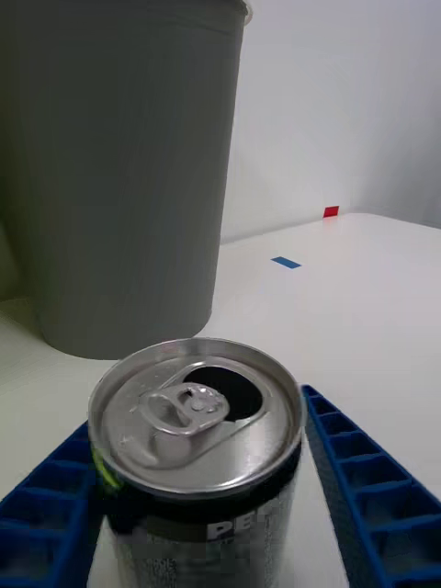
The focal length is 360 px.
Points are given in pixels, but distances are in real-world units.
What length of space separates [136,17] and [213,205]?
0.395 feet

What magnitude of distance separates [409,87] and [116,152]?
66.2 cm

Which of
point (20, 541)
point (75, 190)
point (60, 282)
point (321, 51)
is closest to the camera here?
point (20, 541)

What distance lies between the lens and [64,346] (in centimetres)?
28.0

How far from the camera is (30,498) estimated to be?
93mm

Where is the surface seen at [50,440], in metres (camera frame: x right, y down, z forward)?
(-0.098, 0.083, 0.207)

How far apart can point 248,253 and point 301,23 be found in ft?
1.006

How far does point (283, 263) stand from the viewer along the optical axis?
0.457 metres

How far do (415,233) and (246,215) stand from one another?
0.892 ft

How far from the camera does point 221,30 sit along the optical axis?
20.5 centimetres

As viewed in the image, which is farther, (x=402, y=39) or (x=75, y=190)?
(x=402, y=39)

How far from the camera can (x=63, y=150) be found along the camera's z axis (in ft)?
0.655

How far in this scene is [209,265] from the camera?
290 mm

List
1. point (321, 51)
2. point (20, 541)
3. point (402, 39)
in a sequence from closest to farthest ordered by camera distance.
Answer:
point (20, 541) → point (321, 51) → point (402, 39)

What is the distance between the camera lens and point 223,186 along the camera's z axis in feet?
0.909

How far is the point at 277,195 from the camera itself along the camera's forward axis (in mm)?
562

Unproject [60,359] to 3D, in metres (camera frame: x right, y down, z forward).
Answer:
(-0.122, 0.049, 0.276)

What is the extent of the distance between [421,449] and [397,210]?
27.12 inches

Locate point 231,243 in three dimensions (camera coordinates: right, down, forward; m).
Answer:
(0.018, -0.075, 0.525)

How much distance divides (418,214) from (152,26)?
822mm

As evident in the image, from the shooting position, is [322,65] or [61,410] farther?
[322,65]

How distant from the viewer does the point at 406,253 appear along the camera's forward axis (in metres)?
0.490

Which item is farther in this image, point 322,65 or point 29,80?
point 322,65
